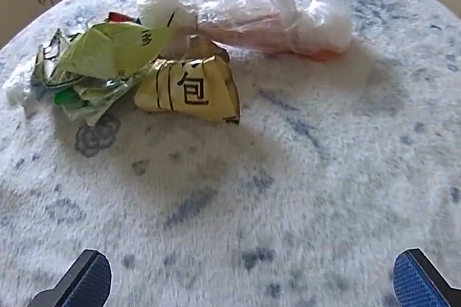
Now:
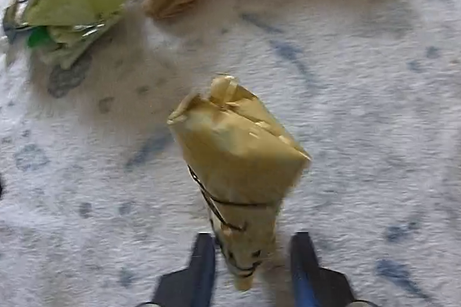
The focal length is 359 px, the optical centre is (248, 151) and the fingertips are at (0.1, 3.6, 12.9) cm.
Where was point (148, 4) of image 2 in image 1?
[171, 72]
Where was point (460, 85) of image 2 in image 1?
[442, 154]
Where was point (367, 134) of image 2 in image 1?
[370, 196]
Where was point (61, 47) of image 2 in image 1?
[86, 105]
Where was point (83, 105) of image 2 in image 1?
[117, 166]
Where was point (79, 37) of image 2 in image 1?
[104, 95]
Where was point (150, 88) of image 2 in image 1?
[183, 155]
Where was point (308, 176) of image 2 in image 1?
[326, 232]
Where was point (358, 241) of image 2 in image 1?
[368, 280]
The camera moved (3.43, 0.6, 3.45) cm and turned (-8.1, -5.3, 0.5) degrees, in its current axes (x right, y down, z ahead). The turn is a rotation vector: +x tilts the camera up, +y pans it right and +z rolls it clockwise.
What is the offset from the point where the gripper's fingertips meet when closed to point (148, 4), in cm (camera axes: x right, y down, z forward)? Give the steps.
Match in image 1: (171, 72)
Lens distortion: too large to triangulate
Estimated depth ≈ 21.4 cm
Right of the camera ≈ -6.6 cm
Down from the camera ≈ -9.6 cm
From the fingertips = (right, down, depth) - fingertips = (-6.6, -9.6, 21.4) - (0.1, 3.6, 12.9) = (-6.7, -13.2, 8.5) cm
Would the fingertips close on that exact spot? no
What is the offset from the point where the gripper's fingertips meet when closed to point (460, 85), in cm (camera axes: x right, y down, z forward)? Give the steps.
Match in image 1: (442, 154)
Lens distortion: too large to triangulate
Estimated depth ≈ 15.8 cm
Right of the camera ≈ 10.8 cm
Down from the camera ≈ -3.4 cm
From the fingertips = (right, down, depth) - fingertips = (10.8, -3.4, 15.8) - (0.1, 3.6, 12.9) = (10.7, -7.0, 2.9) cm
Would the fingertips close on that exact spot? no
